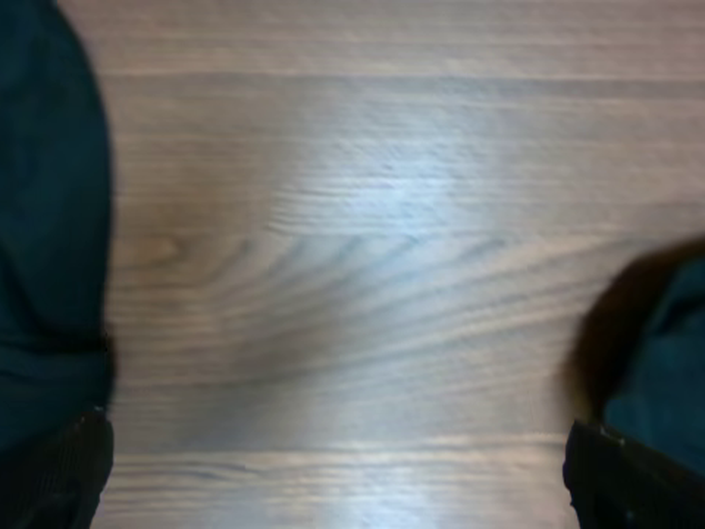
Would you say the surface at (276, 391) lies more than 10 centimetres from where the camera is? yes
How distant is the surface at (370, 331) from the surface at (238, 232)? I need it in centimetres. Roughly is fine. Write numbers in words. nine centimetres
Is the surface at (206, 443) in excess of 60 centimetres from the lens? no
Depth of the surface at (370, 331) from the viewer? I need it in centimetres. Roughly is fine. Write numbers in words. twenty-eight centimetres
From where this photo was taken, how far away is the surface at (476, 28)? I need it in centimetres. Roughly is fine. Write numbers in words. twenty-seven centimetres
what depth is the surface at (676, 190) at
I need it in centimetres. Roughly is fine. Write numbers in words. twenty-nine centimetres
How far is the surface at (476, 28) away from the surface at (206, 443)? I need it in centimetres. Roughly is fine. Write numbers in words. twenty-eight centimetres
